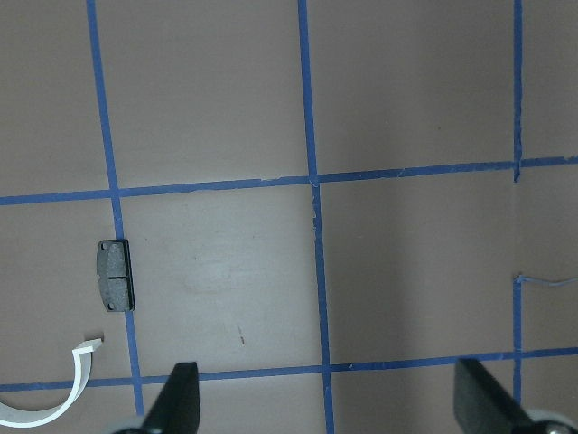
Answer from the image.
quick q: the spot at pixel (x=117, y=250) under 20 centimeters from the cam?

No.

